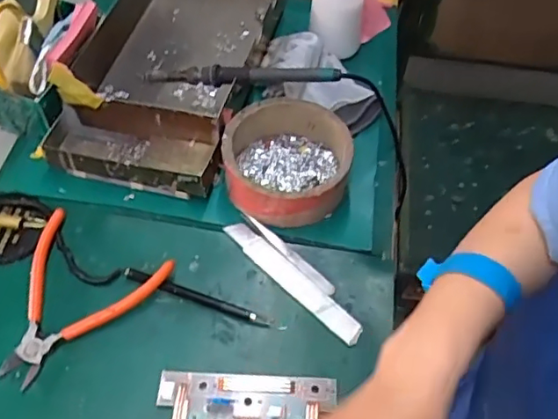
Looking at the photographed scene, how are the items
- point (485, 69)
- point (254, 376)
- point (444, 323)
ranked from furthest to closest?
point (485, 69) → point (254, 376) → point (444, 323)

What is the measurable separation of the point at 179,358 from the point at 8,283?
16.3 cm

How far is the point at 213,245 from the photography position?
530 millimetres

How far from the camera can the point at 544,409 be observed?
21.4 cm

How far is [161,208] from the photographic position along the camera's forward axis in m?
0.538

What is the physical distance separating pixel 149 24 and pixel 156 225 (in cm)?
25.8

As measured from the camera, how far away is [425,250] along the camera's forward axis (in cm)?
115.4

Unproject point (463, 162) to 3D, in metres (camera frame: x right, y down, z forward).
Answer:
(0.431, -0.110, 1.292)

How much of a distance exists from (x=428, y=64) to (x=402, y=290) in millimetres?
576

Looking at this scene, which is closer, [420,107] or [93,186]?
[93,186]

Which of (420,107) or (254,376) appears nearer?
(254,376)

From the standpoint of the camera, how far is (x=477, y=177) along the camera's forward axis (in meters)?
1.259

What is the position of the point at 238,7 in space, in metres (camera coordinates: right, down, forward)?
(-0.050, -0.249, 0.686)

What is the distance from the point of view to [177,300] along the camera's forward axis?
0.497 meters

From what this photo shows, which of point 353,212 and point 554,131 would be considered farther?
point 554,131

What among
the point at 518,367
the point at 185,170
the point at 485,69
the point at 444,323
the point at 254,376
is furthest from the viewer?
the point at 485,69

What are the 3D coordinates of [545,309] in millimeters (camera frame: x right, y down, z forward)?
(127, 47, 265)

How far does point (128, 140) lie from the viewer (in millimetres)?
568

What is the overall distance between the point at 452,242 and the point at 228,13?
0.708 metres

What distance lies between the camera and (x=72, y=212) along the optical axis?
0.534 m

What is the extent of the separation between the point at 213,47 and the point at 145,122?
0.166 metres

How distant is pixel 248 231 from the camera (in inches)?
20.94

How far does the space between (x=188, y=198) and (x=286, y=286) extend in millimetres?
127
